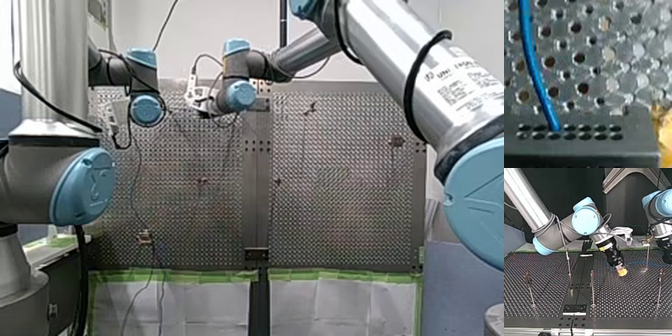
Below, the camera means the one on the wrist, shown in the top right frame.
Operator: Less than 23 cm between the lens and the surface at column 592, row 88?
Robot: no
